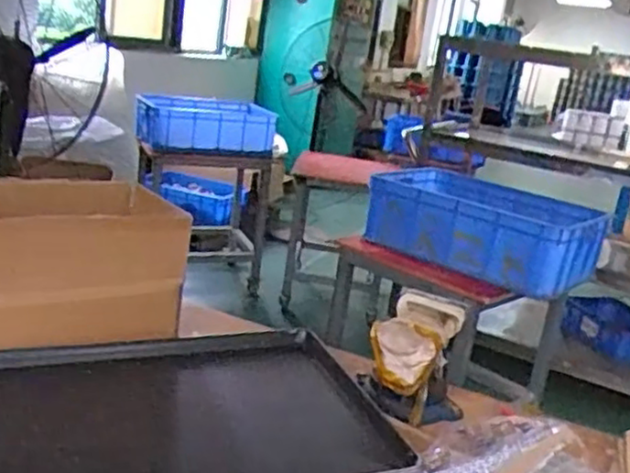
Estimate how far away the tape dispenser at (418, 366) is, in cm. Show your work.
Endpoints: (411, 288), (411, 424)
True size ≈ 21.4 cm
Size in pixels = 424 − 288 = 136 px
Focal length ≈ 700 px
Depth = focal length × true size ÷ size in pixels = 700 × 21.4 ÷ 136 = 110.1 cm
